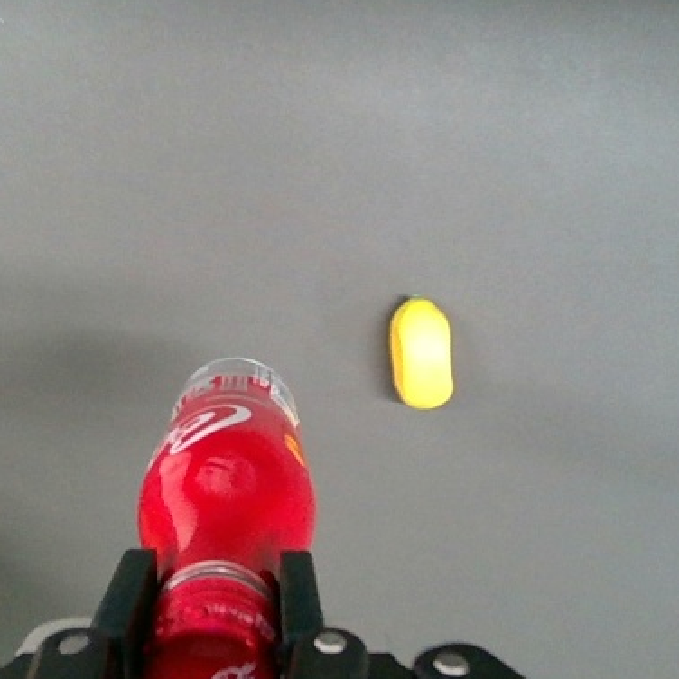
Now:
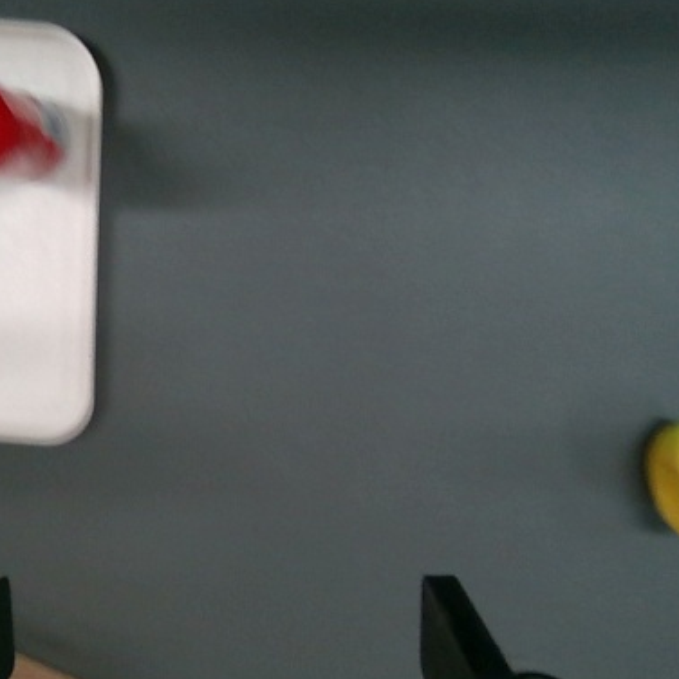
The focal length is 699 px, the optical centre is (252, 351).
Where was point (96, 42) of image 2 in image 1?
out of view
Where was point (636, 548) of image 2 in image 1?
[376, 412]
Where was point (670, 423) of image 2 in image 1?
[413, 301]
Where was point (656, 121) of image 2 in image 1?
[417, 17]
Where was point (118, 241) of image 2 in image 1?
out of view
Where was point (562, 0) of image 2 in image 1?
out of view
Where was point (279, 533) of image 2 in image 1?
[61, 353]
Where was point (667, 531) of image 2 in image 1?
[404, 401]
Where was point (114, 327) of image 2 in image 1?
out of view
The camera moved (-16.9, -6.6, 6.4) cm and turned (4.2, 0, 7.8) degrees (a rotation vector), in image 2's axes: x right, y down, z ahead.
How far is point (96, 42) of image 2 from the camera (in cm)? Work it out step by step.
Same point in image 1: out of view, so can't triangulate
Depth ≈ 41.9 cm
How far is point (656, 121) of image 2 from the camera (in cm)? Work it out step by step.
Same point in image 1: (417, 17)
Lens distortion: small
Corrected for the turn = (417, 17) rotated by (-4.2, 0, -7.8) degrees = (370, 59)
Parallax in x = 370 − 656 = -286 px
Pixels from centre = 370 − 252 = 118 px
Depth = (focal length × move right − pixels from centre × move ahead) / parallax = (699 × (-16.9) − 118 × 6.4) / (-286) = (-11813.1 − 755.2) / (-286) = -12568.3 / (-286) = 43.9 cm
